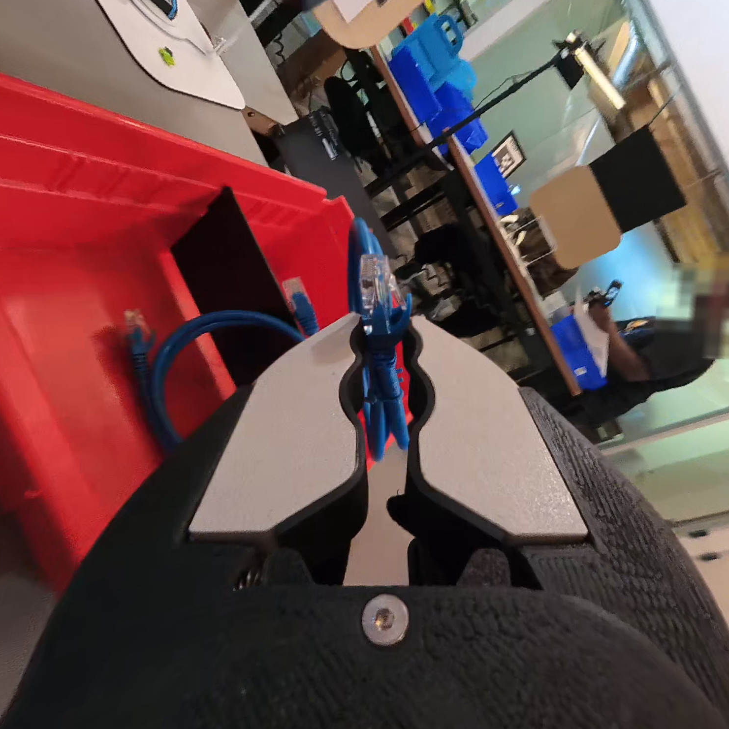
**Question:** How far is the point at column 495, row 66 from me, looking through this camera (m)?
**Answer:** 3.27 m

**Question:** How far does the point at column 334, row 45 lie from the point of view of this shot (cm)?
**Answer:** 245 cm

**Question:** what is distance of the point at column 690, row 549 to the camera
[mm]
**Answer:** 3562 mm

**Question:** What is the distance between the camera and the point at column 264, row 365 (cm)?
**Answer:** 28 cm

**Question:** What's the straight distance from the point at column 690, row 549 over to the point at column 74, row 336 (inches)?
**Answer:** 194 in

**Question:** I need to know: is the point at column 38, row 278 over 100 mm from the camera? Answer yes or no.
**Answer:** yes

